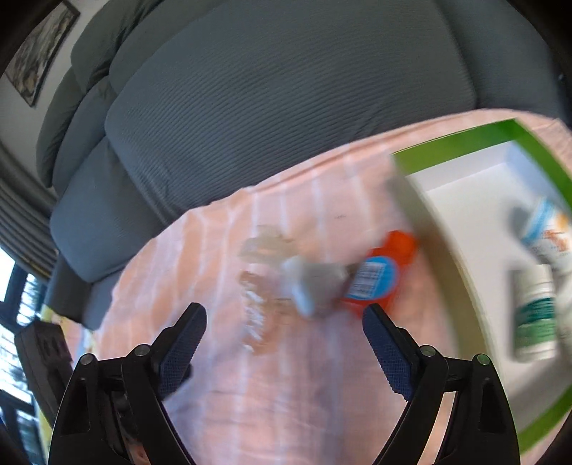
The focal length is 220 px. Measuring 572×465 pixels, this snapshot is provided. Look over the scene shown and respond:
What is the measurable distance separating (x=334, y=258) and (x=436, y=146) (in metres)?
0.170

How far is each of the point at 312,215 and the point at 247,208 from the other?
0.431 ft

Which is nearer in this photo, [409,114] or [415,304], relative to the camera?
[415,304]

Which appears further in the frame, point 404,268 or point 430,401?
point 404,268

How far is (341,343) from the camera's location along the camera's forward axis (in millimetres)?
203

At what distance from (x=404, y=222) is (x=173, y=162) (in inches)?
14.39

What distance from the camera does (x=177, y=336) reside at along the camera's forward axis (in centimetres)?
7.9

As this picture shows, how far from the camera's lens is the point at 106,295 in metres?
0.599

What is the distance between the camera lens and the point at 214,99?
25.6cm

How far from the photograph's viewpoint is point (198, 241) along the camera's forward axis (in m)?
0.399

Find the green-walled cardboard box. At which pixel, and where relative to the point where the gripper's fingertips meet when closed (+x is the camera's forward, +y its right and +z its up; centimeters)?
[461, 142], offset (2.7, 18.1, 14.1)

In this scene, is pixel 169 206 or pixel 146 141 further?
pixel 169 206

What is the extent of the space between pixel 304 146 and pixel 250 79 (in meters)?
0.123

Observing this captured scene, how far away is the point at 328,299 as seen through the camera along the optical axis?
21.2 centimetres

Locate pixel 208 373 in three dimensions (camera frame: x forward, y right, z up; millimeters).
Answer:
(263, -108, -185)

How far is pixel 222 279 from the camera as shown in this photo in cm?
34.1

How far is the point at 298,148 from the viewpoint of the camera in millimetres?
296

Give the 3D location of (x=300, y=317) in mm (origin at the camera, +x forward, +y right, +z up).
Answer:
(243, 18, -84)
